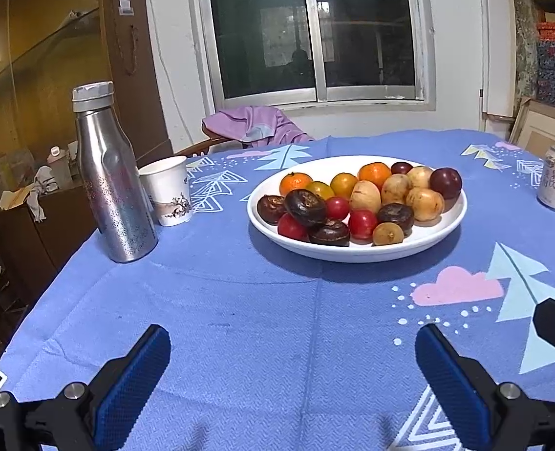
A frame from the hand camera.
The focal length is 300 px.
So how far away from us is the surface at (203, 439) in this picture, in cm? About 14.5 cm from the camera.
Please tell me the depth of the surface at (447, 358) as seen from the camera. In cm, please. About 7.8 cm from the camera.
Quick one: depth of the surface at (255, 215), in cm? About 33.4 cm.
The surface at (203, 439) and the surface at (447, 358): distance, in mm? About 149 mm.
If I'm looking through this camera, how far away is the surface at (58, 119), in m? Its depth is about 1.273 m.
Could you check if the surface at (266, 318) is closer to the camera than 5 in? No
